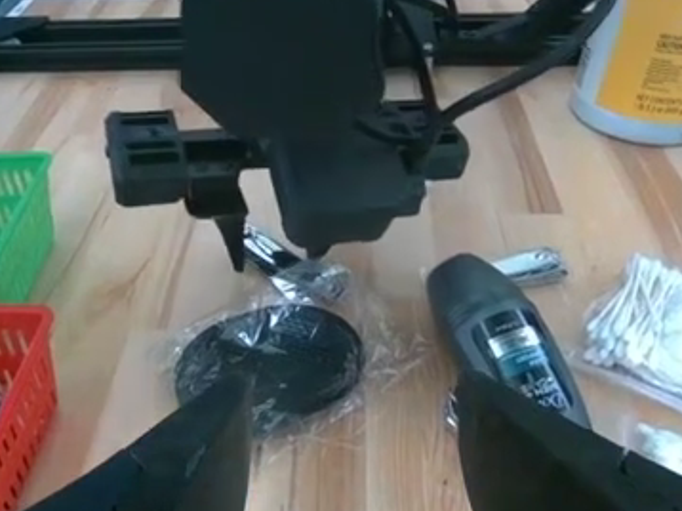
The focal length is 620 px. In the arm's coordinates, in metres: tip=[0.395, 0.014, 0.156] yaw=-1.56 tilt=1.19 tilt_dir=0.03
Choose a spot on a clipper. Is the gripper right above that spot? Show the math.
Clipper: pixel (307, 281)
Spot straight below the gripper: below the picture
Offset right in the picture ≈ -0.020 m
Offset up in the picture ≈ 0.207 m
Picture right, in the arm's axes = (cos(yaw), sin(yaw)) = (cos(-1.56), sin(-1.56)) = (0.011, -1.000)
Picture up, in the arm's axes = (-sin(yaw), cos(yaw)) = (1.000, 0.011)
Move = offset right × picture right + offset up × picture up = -0.020 × (0.011, -1.000) + 0.207 × (1.000, 0.011) = (0.207, 0.022) m
Target = tip + move = (0.395, 0.014) + (0.207, 0.022) = (0.602, 0.036) m
Distance to move = √(0.207² + 0.022²) = 0.208 m
Lined up (within 0.02 m)? 0.208 ≥ 0.02, so no
